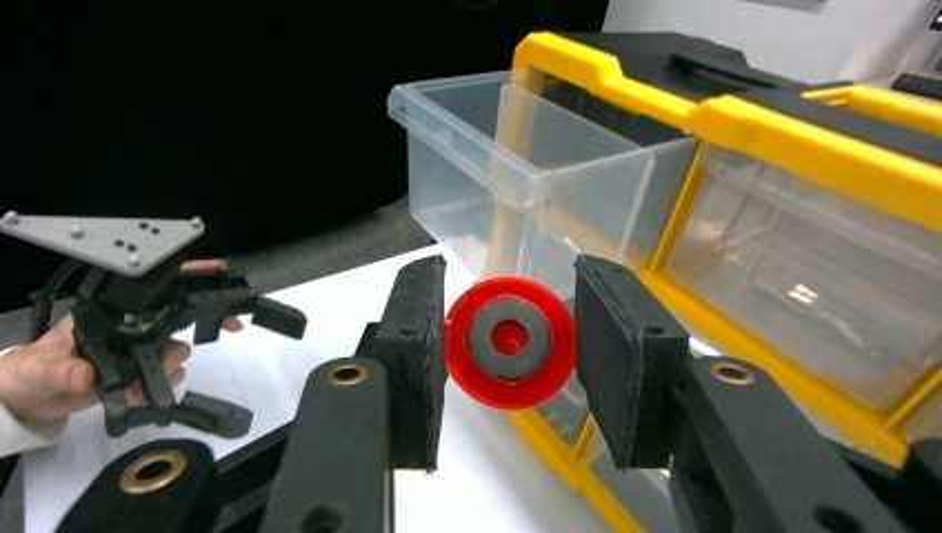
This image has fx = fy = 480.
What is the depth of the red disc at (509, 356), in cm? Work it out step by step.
Physical span ≈ 2.9 cm
Endpoints: (509, 278), (509, 407)
Span in pixels = 407 - 278 = 129 px
Depth = focal length · physical span / span in pixels = 480 · 2.9 / 129 = 10.8 cm
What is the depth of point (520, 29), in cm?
156.9
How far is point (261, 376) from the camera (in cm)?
45.2
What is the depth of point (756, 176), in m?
0.22
